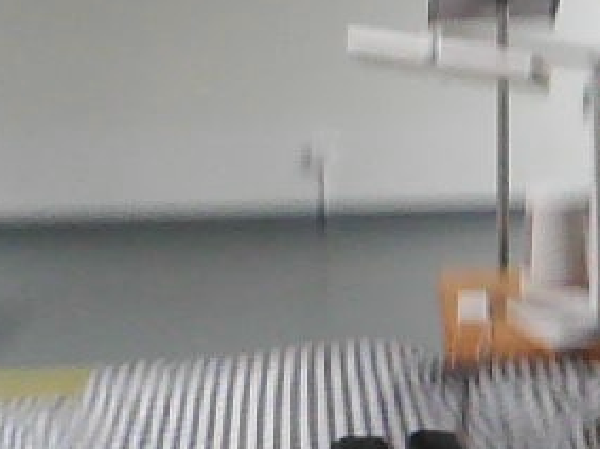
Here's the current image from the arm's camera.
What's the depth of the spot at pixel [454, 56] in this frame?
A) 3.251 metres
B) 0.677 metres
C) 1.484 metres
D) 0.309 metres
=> C
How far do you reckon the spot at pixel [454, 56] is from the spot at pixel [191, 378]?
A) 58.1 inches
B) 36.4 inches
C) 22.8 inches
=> C
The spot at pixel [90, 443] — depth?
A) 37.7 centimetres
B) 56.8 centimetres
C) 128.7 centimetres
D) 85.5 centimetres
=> C
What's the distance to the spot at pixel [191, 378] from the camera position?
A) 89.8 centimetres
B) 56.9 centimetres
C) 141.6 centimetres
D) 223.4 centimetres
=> C
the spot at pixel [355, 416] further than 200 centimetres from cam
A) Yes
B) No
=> B
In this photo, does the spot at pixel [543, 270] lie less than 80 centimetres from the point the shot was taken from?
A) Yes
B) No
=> B
